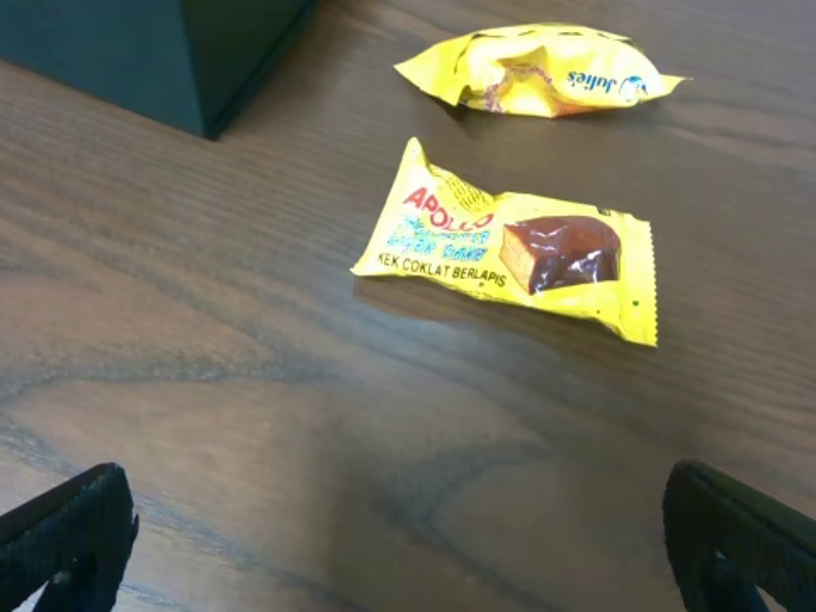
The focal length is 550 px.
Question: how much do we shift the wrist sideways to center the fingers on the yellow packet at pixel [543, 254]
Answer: Right 5.4 cm.

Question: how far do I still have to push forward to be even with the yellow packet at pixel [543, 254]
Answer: 11.3 cm.

